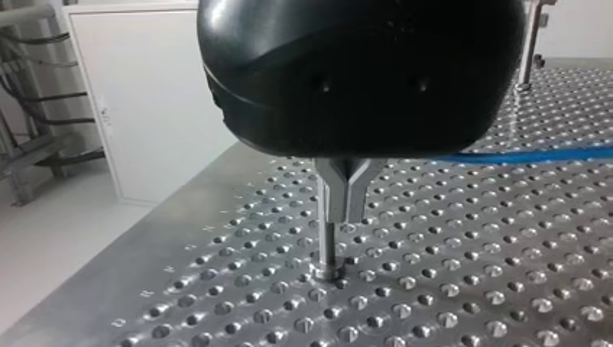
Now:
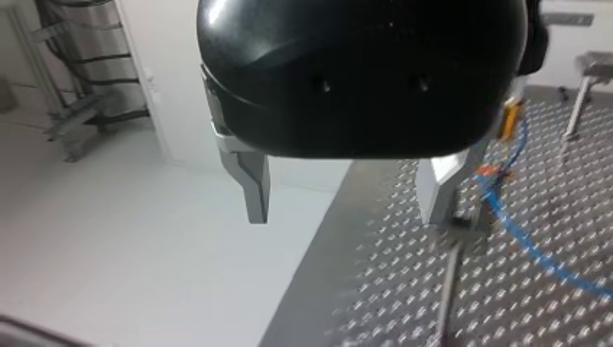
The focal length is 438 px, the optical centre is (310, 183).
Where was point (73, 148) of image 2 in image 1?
[22, 190]
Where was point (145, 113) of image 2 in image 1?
[102, 153]
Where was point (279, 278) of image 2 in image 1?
hidden
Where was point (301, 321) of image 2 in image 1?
[140, 256]
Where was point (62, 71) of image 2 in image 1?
[16, 110]
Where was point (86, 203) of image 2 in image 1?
[26, 245]
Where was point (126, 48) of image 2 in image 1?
[83, 85]
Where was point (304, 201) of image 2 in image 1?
hidden
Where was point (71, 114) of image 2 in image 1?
[21, 155]
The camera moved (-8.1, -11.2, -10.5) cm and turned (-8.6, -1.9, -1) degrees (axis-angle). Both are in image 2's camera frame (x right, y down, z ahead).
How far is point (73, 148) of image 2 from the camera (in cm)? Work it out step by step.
Match in image 1: (22, 190)
Lens distortion: small
Corrected for the turn = (22, 190) rotated by (8.6, 1.9, 1) degrees = (40, 120)
Parallax in x = 40 − 73 = -33 px
Pixels from centre = 40 − 310 = -270 px
Depth = (focal length × move right − pixels from centre × move ahead) / parallax = (438 × (-8.1) − (-270) × (-10.5)) / (-33) = (-3547.8 − 2835) / (-33) = -6382.8 / (-33) = 193.4 cm
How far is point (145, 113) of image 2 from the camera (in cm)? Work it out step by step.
Match in image 1: (102, 153)
Lens distortion: small
Corrected for the turn = (102, 153) rotated by (8.6, 1.9, 1) degrees = (116, 83)
Parallax in y = 83 − 113 = -30 px
Pixels from centre = 83 − 183 = -100 px
Depth = (focal length × move down − pixels from centre × move ahead) / parallax = (438 × (-11.2) − (-100) × (-10.5)) / (-30) = (-4905.6 − 1050) / (-30) = -5955.6 / (-30) = 198.5 cm
